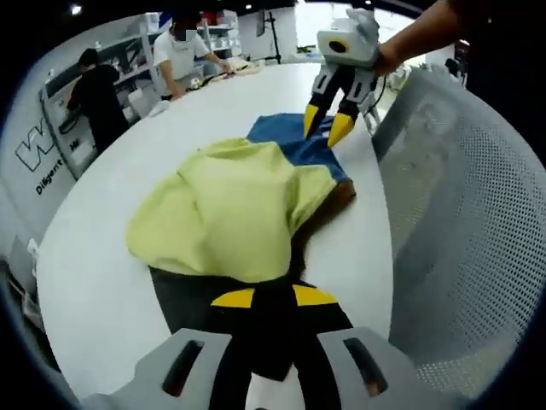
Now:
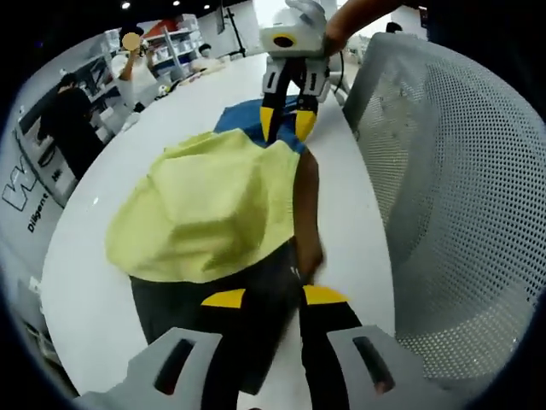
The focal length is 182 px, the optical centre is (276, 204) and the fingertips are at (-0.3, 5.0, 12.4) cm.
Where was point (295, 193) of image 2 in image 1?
[322, 214]
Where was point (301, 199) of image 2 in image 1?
[326, 220]
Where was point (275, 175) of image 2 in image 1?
[305, 194]
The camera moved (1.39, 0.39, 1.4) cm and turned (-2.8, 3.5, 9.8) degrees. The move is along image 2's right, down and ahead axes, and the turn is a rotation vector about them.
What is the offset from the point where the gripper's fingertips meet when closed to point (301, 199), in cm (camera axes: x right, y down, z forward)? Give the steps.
Same point in image 1: (326, 220)
Lens distortion: too large to triangulate
Estimated depth ≈ 15.9 cm
Right of the camera = (x - centre x) * depth / focal length = (301 - 276) * 15.9 / 182 = 2.2 cm
Down from the camera = (y - centre y) * depth / focal length = (199 - 204) * 15.9 / 182 = -0.4 cm
From the fingertips = (right, down, depth) - fingertips = (2.2, -0.4, 15.9) - (-0.3, 5.0, 12.4) = (2.5, -5.4, 3.5) cm
Would closing now pinch that exact spot? no
